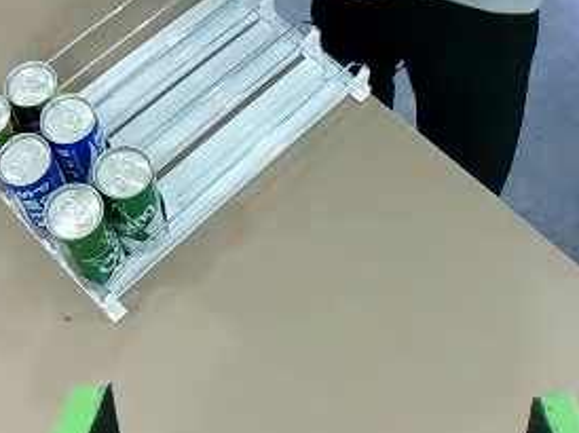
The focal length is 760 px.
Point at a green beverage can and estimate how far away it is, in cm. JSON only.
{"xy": [72, 214], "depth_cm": 61.7}
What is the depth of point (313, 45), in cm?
86.6
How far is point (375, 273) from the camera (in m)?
0.762
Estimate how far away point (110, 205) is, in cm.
64.4
